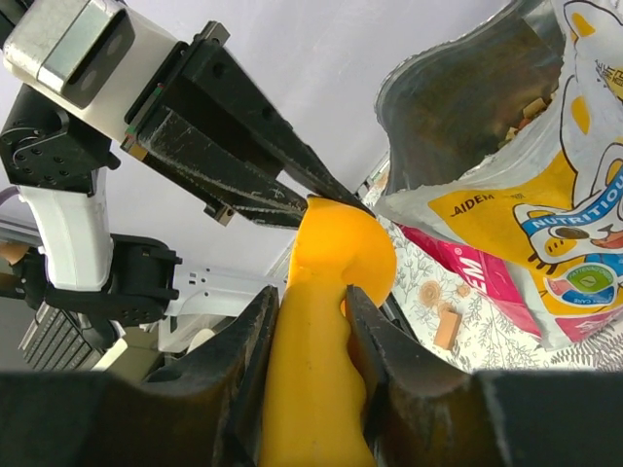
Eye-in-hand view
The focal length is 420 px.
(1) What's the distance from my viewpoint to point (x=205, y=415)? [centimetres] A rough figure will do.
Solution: 5
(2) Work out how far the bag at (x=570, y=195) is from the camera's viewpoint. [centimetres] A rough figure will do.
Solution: 27
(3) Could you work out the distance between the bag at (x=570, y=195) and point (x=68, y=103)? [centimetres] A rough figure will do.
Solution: 29
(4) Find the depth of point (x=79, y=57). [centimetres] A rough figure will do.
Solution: 16
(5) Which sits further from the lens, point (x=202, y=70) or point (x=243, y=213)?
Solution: point (x=243, y=213)
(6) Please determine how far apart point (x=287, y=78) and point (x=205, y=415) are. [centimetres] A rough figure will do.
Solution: 73
